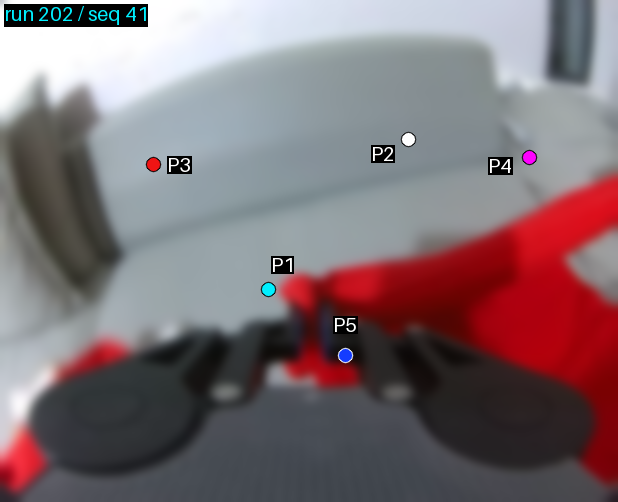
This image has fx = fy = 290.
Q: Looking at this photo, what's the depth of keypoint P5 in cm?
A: Approximately 9.6cm
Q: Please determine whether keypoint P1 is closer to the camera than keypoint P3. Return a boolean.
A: True
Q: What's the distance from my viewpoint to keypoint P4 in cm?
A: Approximately 44.1cm
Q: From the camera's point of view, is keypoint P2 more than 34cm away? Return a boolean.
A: True
